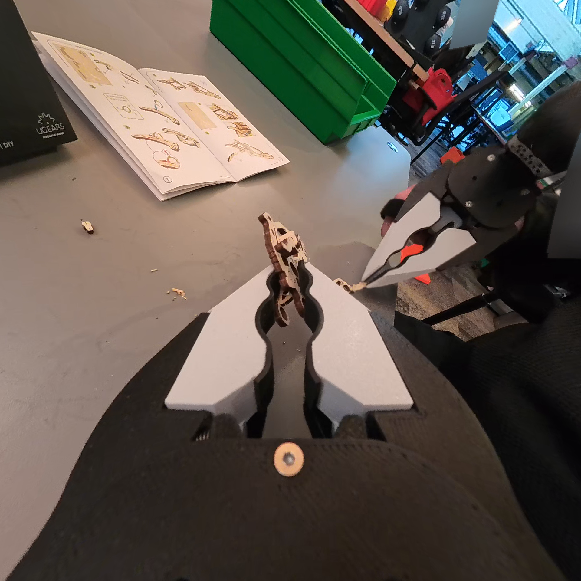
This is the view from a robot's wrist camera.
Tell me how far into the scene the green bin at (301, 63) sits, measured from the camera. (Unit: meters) 0.358
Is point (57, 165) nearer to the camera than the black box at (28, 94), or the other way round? black box at (28, 94)
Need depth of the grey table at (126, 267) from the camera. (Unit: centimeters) 16.2
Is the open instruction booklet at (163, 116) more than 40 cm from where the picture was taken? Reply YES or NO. NO.
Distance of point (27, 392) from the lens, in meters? 0.113
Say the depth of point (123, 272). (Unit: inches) 6.3
